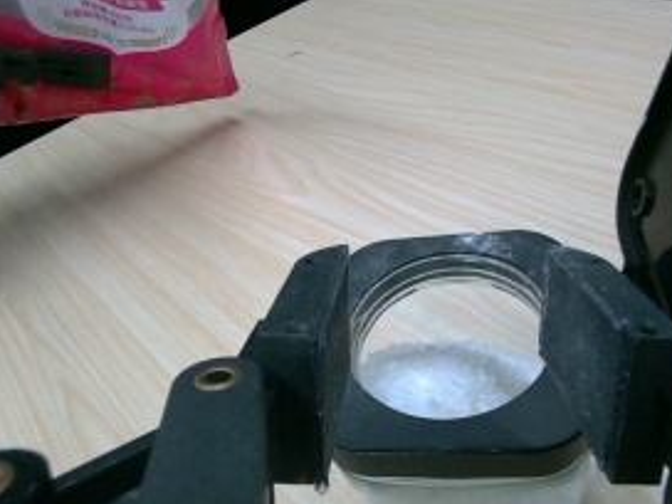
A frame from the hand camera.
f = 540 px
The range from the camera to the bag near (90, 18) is 0.342 metres.
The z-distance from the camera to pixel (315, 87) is 0.462 metres.
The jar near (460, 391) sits 0.151 metres from the camera.
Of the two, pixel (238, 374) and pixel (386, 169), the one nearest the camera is pixel (238, 374).
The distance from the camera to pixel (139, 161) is 0.441 metres.
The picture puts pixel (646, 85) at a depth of 0.347 metres.
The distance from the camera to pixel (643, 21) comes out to 0.414 metres.
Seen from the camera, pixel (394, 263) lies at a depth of 0.168 metres.
